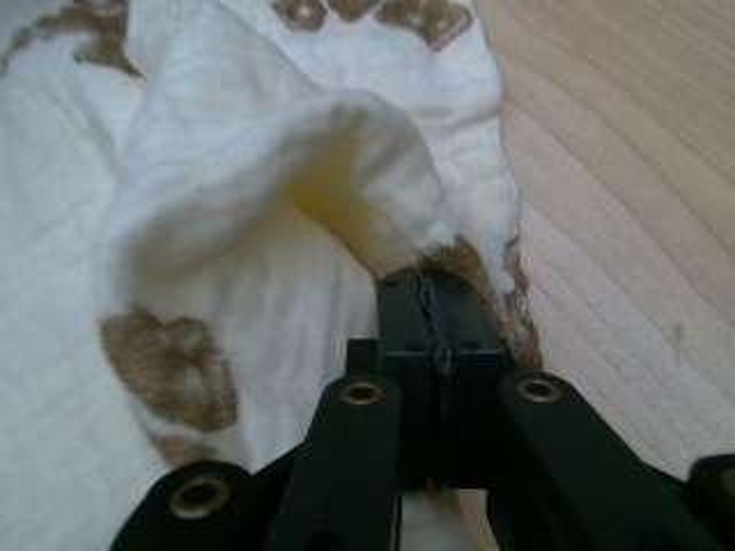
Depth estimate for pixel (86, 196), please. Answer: 0.149 meters
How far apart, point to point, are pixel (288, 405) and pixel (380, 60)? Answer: 0.104 meters
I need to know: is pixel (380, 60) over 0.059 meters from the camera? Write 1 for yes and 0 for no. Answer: 1
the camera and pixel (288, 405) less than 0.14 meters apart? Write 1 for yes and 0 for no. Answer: 1
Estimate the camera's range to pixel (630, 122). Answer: 0.134 meters
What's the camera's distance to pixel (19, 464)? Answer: 0.119 meters
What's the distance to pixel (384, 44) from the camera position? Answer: 0.152 meters
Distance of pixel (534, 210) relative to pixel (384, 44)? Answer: 0.070 meters
